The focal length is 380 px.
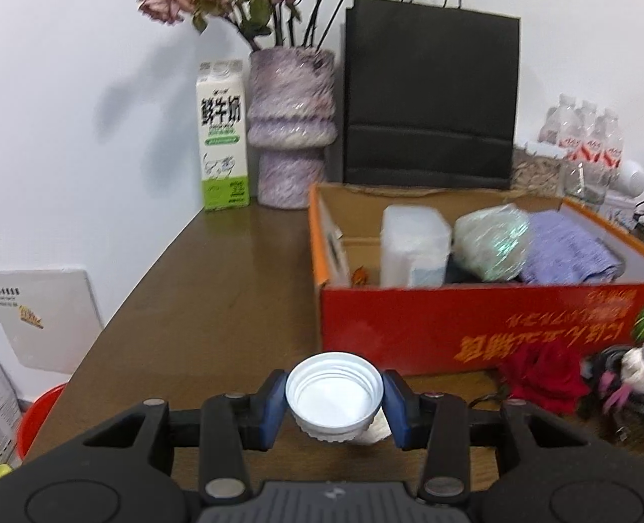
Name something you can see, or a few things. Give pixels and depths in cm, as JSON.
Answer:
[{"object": "red cardboard box", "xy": [490, 325], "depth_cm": 21.3}, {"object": "brown table", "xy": [199, 312], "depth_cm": 31.1}, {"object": "white screw cap", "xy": [334, 405], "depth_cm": 12.8}, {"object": "vase", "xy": [292, 127], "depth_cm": 49.6}]

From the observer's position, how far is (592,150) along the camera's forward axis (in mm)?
556

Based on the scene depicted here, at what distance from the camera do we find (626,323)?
0.735ft

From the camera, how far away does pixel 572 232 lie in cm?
30.6

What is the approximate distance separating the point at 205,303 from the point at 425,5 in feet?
1.621

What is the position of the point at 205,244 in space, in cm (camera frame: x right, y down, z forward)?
(-14.4, -2.2, 44.7)

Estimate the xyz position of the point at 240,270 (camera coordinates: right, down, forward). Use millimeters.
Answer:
(-85, 8, 384)

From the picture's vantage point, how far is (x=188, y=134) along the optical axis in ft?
2.029

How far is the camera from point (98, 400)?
21.0 cm

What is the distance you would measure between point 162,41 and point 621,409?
0.786m

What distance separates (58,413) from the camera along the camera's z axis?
7.64 inches

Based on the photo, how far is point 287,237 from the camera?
0.464 meters

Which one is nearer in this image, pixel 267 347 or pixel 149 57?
pixel 267 347

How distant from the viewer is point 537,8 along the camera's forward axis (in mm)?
492

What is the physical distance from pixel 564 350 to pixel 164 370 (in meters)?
0.273

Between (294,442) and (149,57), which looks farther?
(149,57)

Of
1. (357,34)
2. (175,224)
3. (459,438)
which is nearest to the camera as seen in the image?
(459,438)

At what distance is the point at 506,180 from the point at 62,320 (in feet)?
3.377
